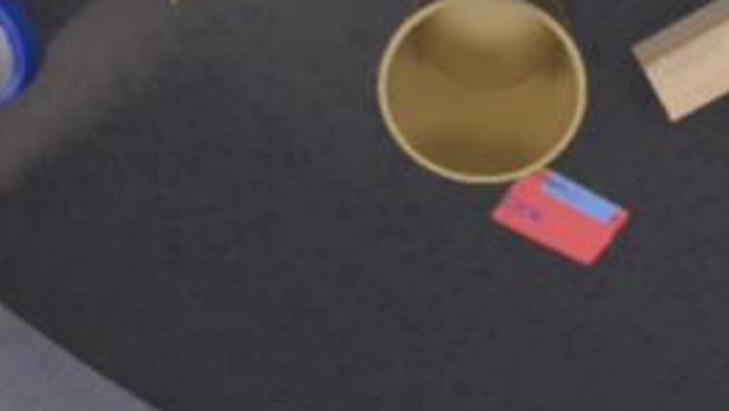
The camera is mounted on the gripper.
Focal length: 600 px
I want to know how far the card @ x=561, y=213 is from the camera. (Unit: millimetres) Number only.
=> 401
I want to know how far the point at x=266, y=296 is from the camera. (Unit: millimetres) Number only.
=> 507
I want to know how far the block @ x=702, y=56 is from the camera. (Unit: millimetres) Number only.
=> 283
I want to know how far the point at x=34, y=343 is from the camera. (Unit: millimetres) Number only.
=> 618
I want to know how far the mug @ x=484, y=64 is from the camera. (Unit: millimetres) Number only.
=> 349
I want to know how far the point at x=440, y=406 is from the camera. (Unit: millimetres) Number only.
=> 550
